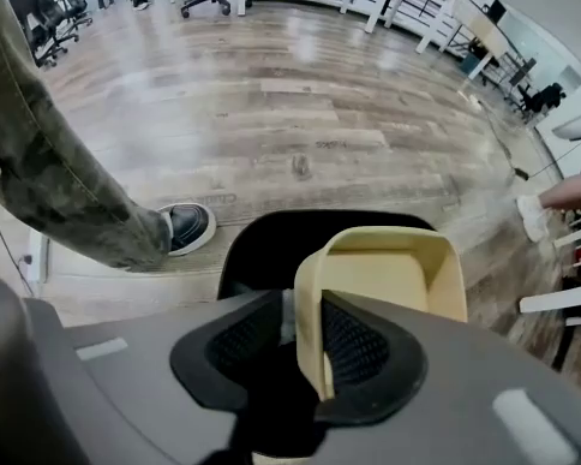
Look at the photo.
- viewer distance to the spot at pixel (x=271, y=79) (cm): 56.4
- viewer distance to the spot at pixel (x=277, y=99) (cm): 53.7
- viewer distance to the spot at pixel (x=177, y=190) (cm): 41.6
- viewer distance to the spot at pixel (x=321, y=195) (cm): 46.3
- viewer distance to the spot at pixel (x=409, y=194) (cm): 50.6
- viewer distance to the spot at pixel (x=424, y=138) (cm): 59.8
